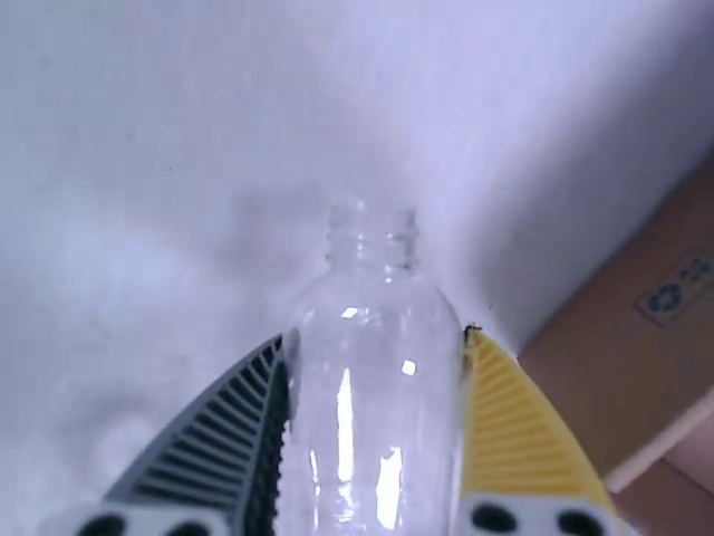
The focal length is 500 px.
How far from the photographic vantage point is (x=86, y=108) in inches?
4.70

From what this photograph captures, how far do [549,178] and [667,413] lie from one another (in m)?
0.061

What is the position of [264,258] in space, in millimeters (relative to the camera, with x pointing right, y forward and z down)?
(-25, 132, -3)

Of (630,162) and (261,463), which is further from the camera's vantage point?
(630,162)

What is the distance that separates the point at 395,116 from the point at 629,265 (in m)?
0.075

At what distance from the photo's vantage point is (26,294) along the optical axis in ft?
0.430

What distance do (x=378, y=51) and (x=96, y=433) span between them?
12.9 cm

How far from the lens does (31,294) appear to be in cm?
13.1

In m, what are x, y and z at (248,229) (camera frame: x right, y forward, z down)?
(-0.028, 0.130, -0.010)

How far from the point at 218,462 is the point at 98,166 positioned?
0.079 metres

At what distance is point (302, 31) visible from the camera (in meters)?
0.118

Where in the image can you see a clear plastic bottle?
(374,303)

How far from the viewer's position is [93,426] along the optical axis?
14.3 cm

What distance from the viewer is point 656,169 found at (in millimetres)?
133

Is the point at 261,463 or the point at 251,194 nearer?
the point at 261,463

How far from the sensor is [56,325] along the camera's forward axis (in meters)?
0.134

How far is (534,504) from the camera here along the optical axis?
78 millimetres

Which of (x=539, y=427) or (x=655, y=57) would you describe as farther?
(x=655, y=57)
